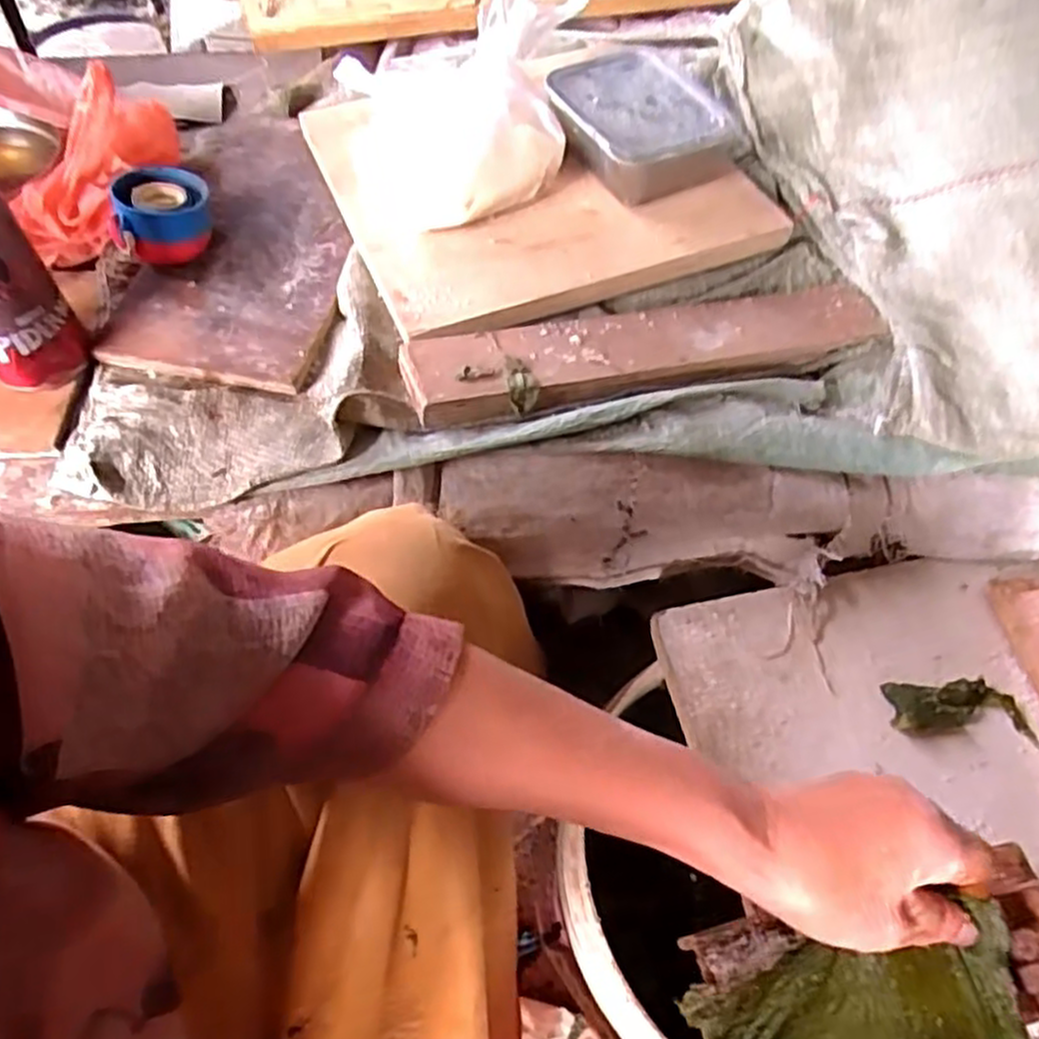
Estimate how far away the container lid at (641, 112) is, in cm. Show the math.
Edge pixels: (546, 78), (734, 136)
True size: about 14.8 cm
Apparent size = sqrt((734 - 546)^2 + (136 - 78)^2) = 197 px
Focal length: about 750 px
Depth = focal length * true size / apparent size = 750 * 14.8 / 197 = 56.3 cm
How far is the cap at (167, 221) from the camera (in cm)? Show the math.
Edge pixels: (113, 215), (212, 215)
True size: about 7.4 cm
Apparent size = 212 - 113 = 99 px
Depth = focal length * true size / apparent size = 750 * 7.4 / 99 = 56.1 cm
